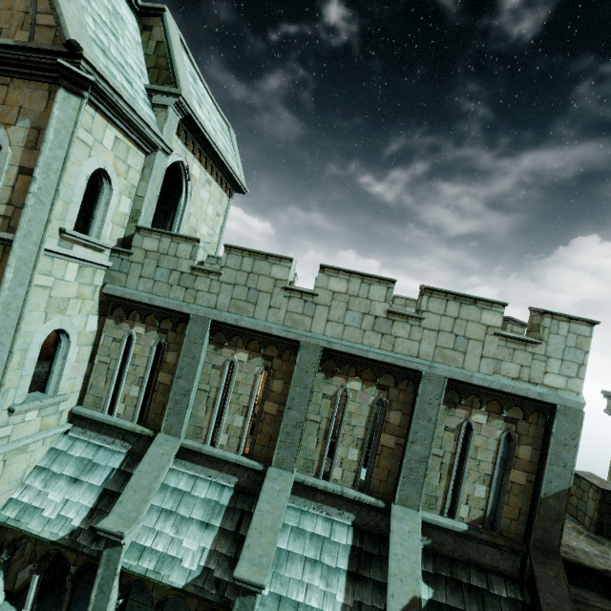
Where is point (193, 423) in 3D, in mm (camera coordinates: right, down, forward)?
(-3147, 3308, 8570)

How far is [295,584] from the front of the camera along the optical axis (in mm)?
6891

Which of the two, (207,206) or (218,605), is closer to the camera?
(218,605)

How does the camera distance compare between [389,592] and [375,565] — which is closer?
[389,592]

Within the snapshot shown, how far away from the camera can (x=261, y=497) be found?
748 centimetres

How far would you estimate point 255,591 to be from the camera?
6.24m

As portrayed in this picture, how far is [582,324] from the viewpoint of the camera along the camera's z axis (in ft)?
24.5

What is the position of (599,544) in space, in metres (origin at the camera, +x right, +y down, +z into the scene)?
(9.05, 7.37, 9.41)

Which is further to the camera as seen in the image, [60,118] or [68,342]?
[68,342]

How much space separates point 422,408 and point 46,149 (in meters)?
10.6

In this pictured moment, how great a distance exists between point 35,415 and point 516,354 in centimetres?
1228

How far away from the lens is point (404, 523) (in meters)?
7.30

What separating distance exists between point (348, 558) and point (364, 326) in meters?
5.55

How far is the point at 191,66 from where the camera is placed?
11.7 metres

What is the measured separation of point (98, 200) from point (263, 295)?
5302 millimetres

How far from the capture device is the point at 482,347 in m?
7.66

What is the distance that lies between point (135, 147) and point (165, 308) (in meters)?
4.92

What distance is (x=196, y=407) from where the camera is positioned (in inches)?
338

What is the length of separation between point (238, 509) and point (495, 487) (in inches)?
259

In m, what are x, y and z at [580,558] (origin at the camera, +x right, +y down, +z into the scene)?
(6.61, 6.06, 7.34)

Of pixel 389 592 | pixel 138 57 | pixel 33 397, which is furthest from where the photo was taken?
pixel 138 57

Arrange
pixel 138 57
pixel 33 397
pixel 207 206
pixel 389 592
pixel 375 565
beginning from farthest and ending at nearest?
pixel 207 206
pixel 138 57
pixel 33 397
pixel 375 565
pixel 389 592

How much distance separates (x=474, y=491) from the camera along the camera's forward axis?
7.62 meters
